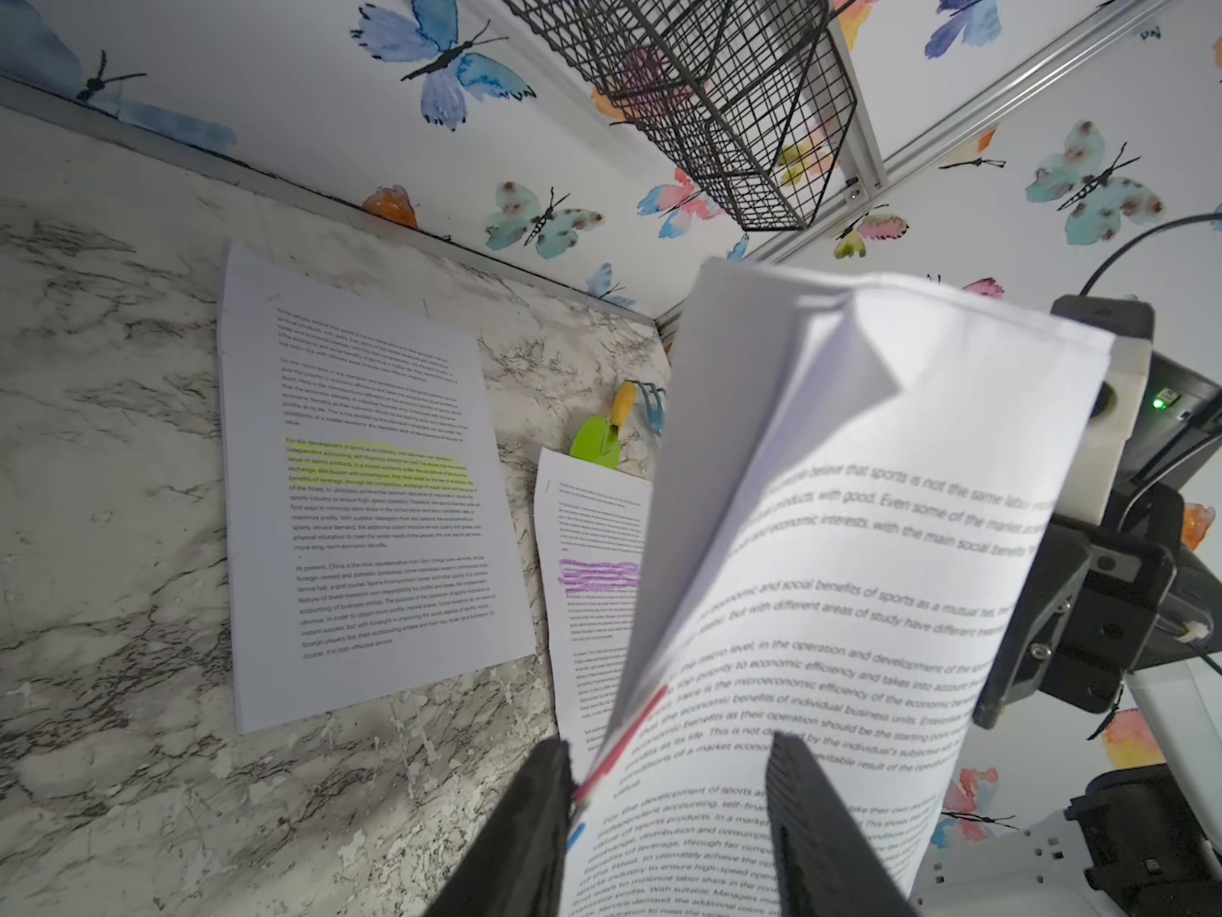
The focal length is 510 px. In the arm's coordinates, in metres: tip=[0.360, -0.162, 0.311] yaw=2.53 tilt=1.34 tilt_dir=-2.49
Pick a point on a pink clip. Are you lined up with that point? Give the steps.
Pink clip: at (604, 766)
Where the gripper would land if it went straight down: (154, 874)
Error right in the image: about 0.008 m
Error up in the image: about 0.003 m
Image right, in the arm's axes = (cos(yaw), sin(yaw)) = (cos(2.53), sin(2.53)) = (-0.819, 0.574)
Image up, in the arm's axes = (-sin(yaw), cos(yaw)) = (-0.574, -0.819)
Move = error right * image right + error up * image up = 0.008 * (-0.819, 0.574) + 0.003 * (-0.574, -0.819) = (-0.008, 0.002) m
New position = tip + move = (0.360, -0.162) + (-0.008, 0.002) = (0.352, -0.160) m
Length of the move = sqrt((-0.008)^2 + 0.002^2) = 0.008 m
Lined up (within 0.02 m)? 0.008 < 0.02, so yes
